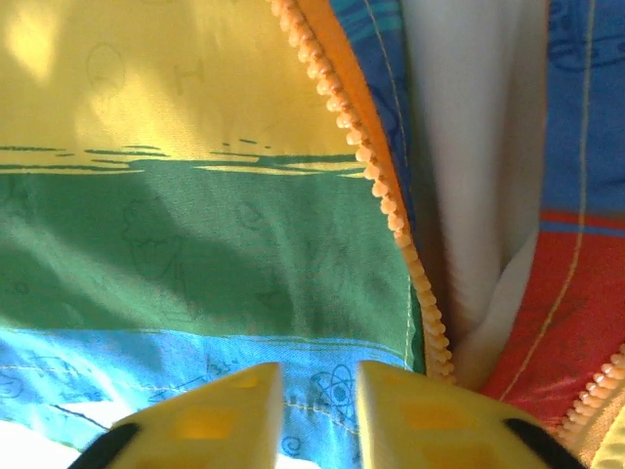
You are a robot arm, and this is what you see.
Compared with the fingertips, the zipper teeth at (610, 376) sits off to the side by 61 millimetres to the right.
